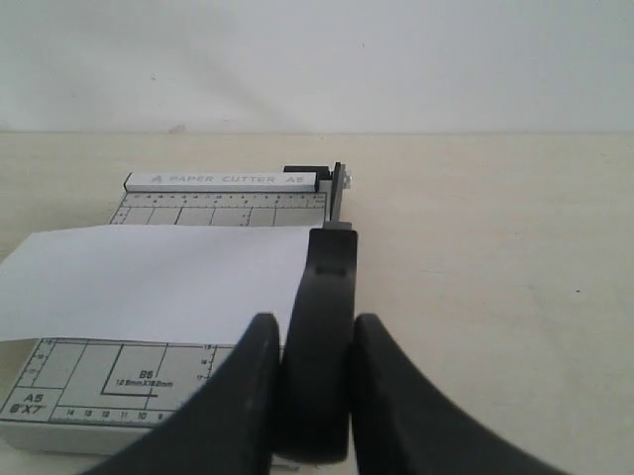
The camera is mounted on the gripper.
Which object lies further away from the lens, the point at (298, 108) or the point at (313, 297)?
the point at (298, 108)
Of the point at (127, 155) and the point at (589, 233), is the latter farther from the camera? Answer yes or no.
no
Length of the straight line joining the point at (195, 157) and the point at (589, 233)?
38.4 centimeters
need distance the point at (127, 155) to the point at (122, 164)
1.8 centimeters
